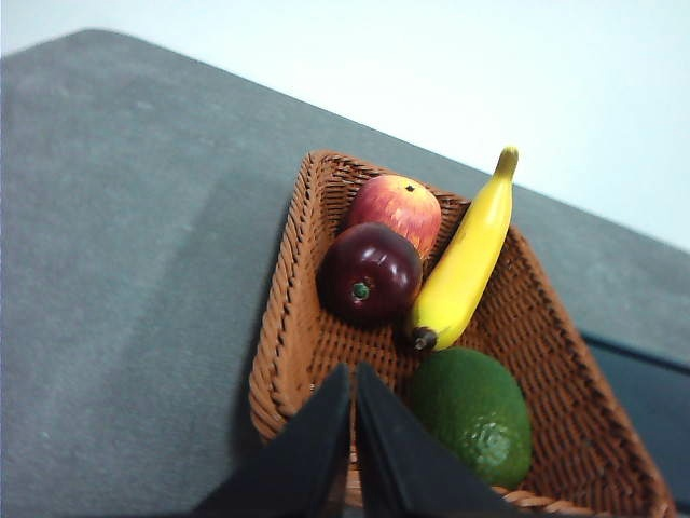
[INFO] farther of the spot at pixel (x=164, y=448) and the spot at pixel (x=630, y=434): The spot at pixel (x=630, y=434).
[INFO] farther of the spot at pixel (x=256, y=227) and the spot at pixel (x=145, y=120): The spot at pixel (x=145, y=120).
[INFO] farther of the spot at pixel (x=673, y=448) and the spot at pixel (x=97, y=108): The spot at pixel (x=97, y=108).
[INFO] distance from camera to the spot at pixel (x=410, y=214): 342mm.
